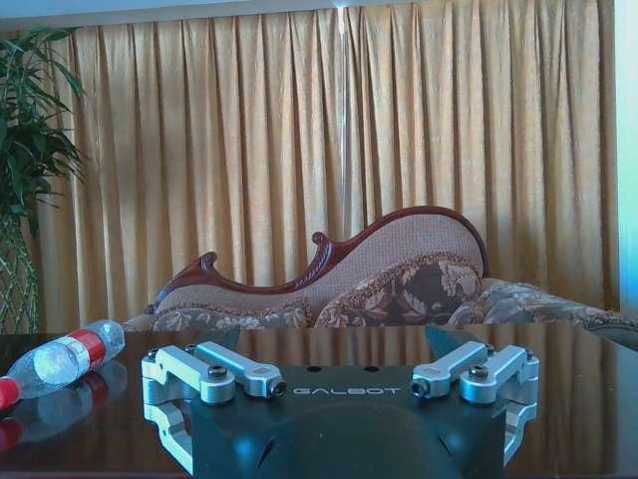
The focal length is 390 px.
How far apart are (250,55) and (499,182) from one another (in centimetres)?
175.3

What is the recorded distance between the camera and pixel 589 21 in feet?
7.761

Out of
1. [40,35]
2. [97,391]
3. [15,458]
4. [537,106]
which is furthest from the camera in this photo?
[537,106]

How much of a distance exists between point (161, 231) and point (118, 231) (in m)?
0.288

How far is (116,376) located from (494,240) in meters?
2.363

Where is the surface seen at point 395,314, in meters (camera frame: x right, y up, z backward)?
(0.331, -0.302, -1.621)

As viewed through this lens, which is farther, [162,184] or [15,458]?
[162,184]

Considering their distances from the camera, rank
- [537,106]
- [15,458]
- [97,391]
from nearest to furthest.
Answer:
[15,458], [97,391], [537,106]

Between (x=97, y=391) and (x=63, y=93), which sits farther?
(x=63, y=93)

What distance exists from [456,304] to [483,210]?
106.3 centimetres

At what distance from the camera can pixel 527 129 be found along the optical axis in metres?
2.408

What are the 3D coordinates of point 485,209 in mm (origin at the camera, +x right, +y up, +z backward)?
(1061, 206, -2423)

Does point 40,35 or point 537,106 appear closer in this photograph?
point 40,35

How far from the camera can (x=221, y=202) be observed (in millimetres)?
2504

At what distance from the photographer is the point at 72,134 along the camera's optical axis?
2.518 m

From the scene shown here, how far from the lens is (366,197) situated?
8.065 feet

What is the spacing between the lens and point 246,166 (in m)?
2.480

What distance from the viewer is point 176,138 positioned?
2.505m

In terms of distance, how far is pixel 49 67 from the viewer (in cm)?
247.5

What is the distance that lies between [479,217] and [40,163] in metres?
2.479

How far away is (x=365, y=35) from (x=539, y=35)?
107.2 cm

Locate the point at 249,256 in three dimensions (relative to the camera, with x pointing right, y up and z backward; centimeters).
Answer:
(-42.1, -9.5, -250.7)

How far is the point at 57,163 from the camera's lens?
2.131 meters
